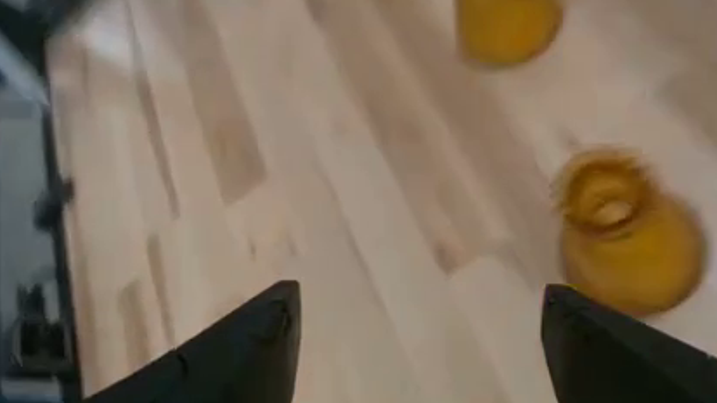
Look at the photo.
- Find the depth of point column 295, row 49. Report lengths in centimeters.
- 46.2 centimeters.
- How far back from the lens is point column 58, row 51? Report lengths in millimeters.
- 682 millimeters.
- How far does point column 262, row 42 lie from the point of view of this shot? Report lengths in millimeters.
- 486 millimeters.
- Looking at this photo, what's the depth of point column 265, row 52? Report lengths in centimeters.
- 47.9 centimeters.
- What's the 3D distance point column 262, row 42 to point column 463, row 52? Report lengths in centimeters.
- 19.4 centimeters.
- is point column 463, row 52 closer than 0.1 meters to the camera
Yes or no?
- No.
